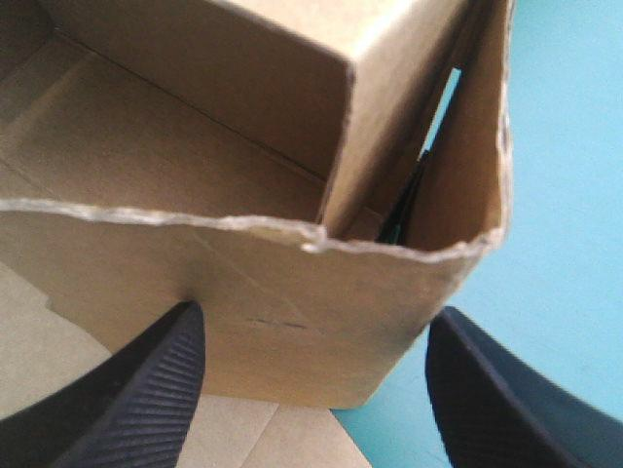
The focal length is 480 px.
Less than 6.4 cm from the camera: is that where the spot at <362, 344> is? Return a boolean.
False
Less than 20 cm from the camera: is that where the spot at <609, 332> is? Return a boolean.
False
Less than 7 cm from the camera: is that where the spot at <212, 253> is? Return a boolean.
False
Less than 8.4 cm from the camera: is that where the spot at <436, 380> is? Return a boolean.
False
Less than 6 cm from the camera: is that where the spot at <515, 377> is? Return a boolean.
False
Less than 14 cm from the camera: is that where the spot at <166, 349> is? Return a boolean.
True
